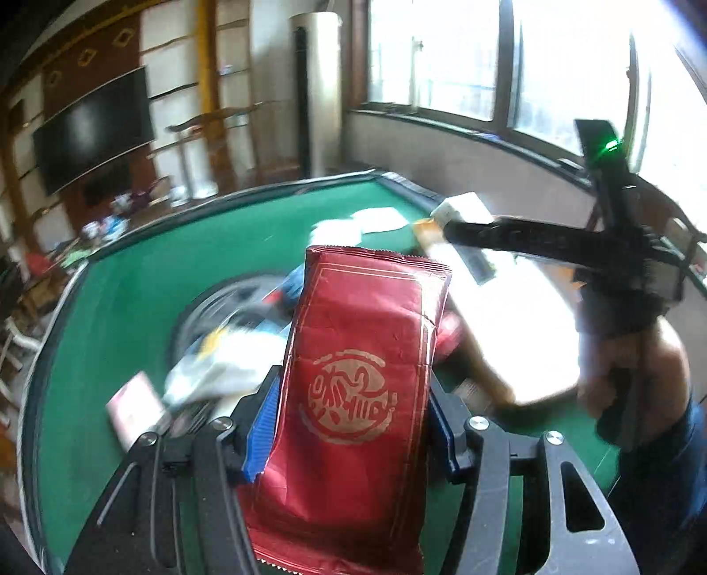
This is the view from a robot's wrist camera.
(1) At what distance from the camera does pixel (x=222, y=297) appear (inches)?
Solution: around 13.7 in
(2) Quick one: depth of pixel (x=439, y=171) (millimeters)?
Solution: around 1323 mm
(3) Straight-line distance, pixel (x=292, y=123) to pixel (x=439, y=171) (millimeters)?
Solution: around 1381 mm
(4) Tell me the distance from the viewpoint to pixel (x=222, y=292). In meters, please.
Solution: around 0.358 m
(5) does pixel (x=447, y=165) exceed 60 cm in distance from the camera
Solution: yep
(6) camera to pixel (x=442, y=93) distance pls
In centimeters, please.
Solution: around 125.3 cm
